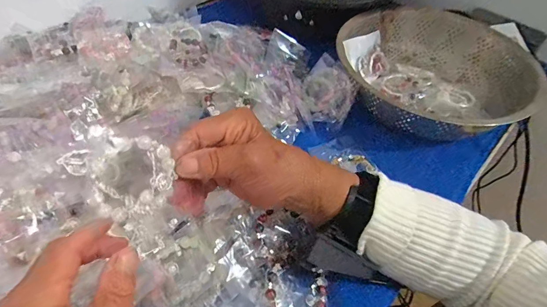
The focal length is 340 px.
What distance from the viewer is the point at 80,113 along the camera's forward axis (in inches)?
14.88

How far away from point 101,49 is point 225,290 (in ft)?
1.10

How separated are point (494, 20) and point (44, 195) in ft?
2.40

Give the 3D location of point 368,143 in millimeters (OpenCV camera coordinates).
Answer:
(130, -14, 460)

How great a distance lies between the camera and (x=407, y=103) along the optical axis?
47.8 cm

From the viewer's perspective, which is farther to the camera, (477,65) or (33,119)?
(477,65)

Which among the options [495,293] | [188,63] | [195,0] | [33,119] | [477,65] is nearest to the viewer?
[495,293]

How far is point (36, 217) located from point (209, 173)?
184 mm

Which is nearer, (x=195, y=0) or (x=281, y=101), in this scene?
(x=281, y=101)

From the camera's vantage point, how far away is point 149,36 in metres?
0.49

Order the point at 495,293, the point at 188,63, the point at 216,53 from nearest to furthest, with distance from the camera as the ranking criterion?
the point at 495,293, the point at 188,63, the point at 216,53

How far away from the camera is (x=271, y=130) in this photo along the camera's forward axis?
0.45 meters

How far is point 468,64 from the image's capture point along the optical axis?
551mm

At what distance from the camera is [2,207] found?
304 millimetres

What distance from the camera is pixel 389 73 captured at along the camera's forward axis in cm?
54.1

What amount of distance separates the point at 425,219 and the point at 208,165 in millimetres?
197

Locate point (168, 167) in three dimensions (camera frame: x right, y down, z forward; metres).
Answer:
(-0.078, 0.010, 0.249)

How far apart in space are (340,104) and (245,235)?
0.23 meters

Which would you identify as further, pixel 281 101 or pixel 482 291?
pixel 281 101

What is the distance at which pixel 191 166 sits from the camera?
0.847 feet

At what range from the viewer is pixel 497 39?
1.660 ft

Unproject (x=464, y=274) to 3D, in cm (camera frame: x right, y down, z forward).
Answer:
(16.7, 10.6, 29.5)

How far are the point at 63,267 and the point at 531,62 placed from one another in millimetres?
590
